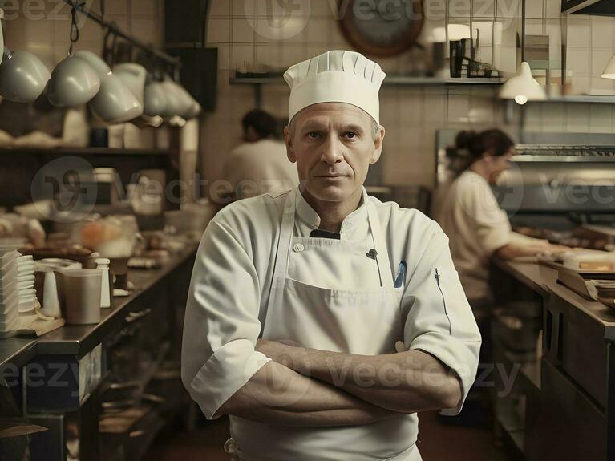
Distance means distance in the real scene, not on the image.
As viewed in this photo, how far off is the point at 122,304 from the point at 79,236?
115 cm

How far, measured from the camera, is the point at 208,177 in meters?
8.55

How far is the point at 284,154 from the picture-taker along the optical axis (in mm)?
7034

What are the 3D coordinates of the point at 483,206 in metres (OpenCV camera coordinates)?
(1.12, -0.15, 6.57)

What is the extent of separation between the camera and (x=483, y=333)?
6840 mm

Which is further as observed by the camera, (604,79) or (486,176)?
(604,79)

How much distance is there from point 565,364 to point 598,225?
397 centimetres

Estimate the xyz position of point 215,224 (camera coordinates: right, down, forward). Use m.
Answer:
(-0.21, -0.01, 2.33)

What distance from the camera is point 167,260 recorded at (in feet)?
19.9

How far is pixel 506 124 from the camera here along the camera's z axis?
8521 mm

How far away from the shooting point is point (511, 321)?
620cm

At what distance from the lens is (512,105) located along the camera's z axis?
8486 millimetres

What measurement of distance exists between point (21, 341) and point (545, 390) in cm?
262

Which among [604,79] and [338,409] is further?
[604,79]

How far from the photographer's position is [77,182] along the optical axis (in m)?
8.05

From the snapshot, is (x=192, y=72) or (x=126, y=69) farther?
(x=192, y=72)

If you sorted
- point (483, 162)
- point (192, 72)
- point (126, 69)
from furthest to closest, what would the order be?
point (192, 72)
point (483, 162)
point (126, 69)

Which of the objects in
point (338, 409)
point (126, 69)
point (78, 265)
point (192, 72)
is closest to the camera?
point (338, 409)

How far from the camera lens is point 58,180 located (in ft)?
26.7

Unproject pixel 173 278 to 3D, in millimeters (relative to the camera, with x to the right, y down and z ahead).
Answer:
(-839, 301, 6567)

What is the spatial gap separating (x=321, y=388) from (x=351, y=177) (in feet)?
1.51

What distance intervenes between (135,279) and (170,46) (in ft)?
11.7

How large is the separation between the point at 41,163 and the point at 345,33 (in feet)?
8.62
